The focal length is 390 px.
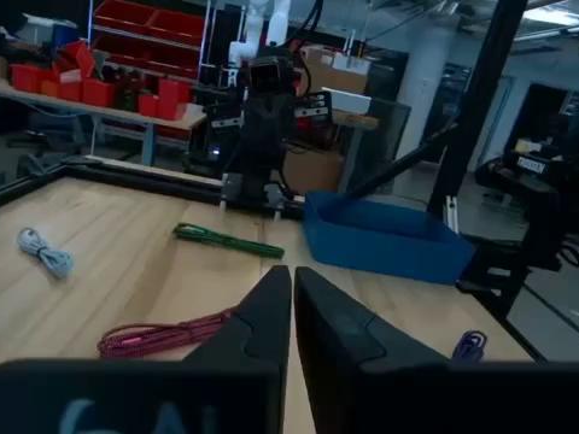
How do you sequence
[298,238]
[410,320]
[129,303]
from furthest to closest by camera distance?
[298,238] → [410,320] → [129,303]

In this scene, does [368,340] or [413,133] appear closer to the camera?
[368,340]

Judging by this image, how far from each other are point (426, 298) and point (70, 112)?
300.9cm

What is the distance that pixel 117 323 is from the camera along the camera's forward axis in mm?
363

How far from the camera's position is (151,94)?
6.872ft

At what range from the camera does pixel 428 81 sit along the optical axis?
4.80 metres

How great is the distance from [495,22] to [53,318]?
2.628ft

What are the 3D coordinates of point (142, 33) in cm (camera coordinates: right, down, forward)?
(-148.3, -185.9, 384.6)

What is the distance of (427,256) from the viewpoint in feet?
2.01

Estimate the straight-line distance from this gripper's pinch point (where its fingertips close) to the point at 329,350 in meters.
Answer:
0.04

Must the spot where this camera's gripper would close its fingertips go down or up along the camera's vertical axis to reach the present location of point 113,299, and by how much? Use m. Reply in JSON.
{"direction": "down", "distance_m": 0.067}

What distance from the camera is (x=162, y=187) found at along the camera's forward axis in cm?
74.3

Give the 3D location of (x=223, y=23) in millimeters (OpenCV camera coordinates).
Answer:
(-626, -1830, 3659)

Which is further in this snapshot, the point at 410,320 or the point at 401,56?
the point at 401,56

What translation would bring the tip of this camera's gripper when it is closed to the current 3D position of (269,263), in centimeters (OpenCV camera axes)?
(-3.2, 4.7, 45.4)

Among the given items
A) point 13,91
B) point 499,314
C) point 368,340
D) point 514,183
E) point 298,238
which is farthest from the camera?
point 13,91

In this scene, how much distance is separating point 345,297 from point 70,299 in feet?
1.25

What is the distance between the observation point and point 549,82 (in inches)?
188.42

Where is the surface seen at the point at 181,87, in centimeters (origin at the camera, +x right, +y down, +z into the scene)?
(-59.9, -71.6, 212.5)

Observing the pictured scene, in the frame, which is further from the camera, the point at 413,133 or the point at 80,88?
the point at 413,133

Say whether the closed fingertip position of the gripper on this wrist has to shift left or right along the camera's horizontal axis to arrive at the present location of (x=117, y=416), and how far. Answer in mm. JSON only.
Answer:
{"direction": "left", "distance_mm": 18}

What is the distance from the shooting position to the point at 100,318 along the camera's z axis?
362 mm

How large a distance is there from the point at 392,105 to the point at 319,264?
2.58 m

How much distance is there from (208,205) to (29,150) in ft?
11.88

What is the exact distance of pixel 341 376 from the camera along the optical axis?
0.224ft

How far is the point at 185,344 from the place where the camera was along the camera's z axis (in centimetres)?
35.9

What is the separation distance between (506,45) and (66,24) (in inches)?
174.91
